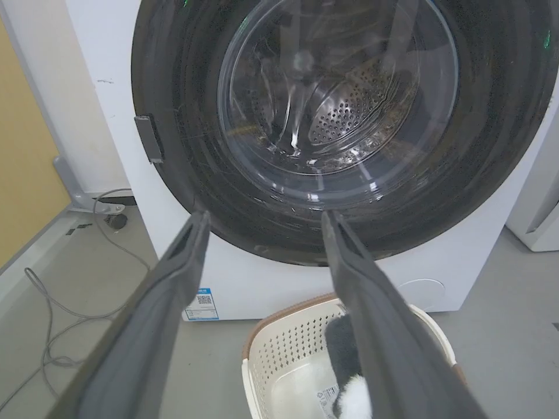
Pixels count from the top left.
**the depth at the point at (62, 247)?
A: 2026 millimetres
B: 3012 millimetres
C: 1363 millimetres
D: 916 millimetres**
D

**how far away is the point at (145, 34) from the camera in this shot
A: 284 millimetres
B: 173 millimetres**
A

**Is the point at (535, 226) farther from the camera than the point at (171, 167), or is it the other way around?
A: the point at (535, 226)
B: the point at (171, 167)**
A

**Report the depth value at the point at (13, 73).
A: 1529 millimetres
B: 736 millimetres**
B

**Between the point at (10, 232) and the point at (287, 109), which is further from where the shot was taken?
A: the point at (287, 109)
B: the point at (10, 232)**
B

**The point at (145, 34) to the point at (10, 232), how far?
A: 449 millimetres
B: 819 millimetres**
B

